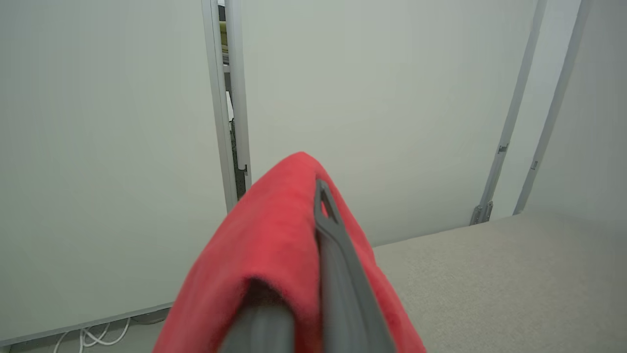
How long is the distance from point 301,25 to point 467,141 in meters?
0.73

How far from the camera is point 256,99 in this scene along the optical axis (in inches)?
23.42

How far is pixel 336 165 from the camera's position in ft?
2.44

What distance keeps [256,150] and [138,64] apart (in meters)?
0.31

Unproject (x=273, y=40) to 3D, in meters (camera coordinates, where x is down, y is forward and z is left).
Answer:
(-0.316, 0.553, 0.089)

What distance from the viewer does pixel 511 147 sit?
38.15 inches

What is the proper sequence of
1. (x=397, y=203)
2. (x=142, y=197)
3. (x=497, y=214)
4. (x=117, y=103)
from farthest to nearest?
(x=497, y=214), (x=397, y=203), (x=142, y=197), (x=117, y=103)

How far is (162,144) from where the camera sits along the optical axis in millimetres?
561

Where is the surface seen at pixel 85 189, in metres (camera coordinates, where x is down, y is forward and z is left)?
(0.031, 0.533, 0.520)

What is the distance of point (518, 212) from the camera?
39.72 inches

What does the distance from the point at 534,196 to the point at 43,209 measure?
156.6 cm

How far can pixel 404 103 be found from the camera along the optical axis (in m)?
0.73

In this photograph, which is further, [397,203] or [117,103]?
[397,203]

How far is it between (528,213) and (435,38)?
0.62 meters

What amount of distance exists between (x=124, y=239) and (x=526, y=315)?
88.2 centimetres

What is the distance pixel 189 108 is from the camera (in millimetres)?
554

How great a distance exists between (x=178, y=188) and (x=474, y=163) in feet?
3.50

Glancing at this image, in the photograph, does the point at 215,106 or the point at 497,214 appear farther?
the point at 497,214

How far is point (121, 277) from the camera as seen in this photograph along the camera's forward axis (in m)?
0.64

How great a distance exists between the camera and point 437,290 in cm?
43.5

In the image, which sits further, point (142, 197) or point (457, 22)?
point (457, 22)

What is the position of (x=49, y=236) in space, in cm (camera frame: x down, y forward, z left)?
(14.5, 53.8, 62.4)

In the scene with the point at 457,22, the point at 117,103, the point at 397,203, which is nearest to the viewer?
the point at 117,103
